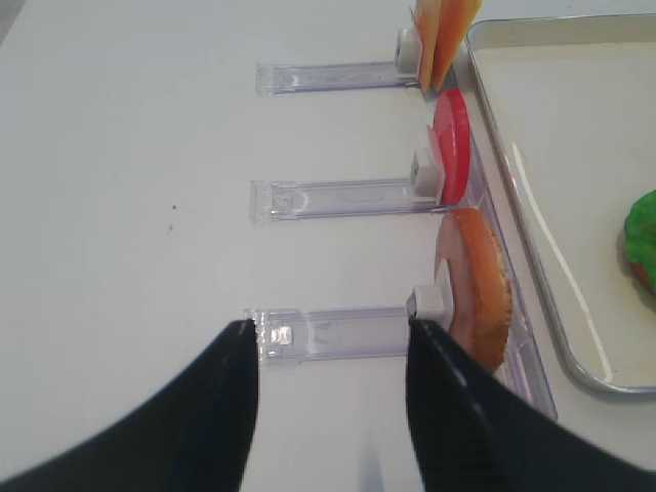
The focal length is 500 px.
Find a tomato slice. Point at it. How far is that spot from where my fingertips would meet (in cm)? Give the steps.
Where the fingertips would meet: pixel (333, 339), depth ~ 12.1 cm
Tomato slice: pixel (449, 123), depth ~ 34.6 cm
Forward = object depth - fingertip depth = 34.6 - 12.1 = 22.5 cm
Right of the fingertips ~ 8.2 cm
Down from the fingertips ~ -9.6 cm
Total distance = sqrt(forward**2 + right**2 + down**2) = sqrt(22.5**2 + 8.2**2 + (-9.6)**2) = 25.8 cm
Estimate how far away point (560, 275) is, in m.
0.356
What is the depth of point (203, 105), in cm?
47.0
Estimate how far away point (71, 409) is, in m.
0.309
